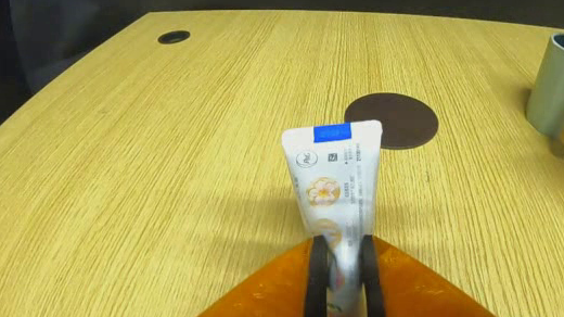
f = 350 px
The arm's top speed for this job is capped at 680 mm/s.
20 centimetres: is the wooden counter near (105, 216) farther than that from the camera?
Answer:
yes
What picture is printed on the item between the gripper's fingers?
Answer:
An orange flower
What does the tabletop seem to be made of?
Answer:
It looks like wood or a wood-grain laminate.
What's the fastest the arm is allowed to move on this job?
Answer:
680 mm/s
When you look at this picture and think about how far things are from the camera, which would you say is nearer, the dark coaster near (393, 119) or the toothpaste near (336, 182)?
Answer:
the toothpaste
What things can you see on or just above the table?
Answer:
A white tube, a dark round disc and a cup-like cylinder
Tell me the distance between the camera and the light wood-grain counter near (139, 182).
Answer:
29.5 centimetres
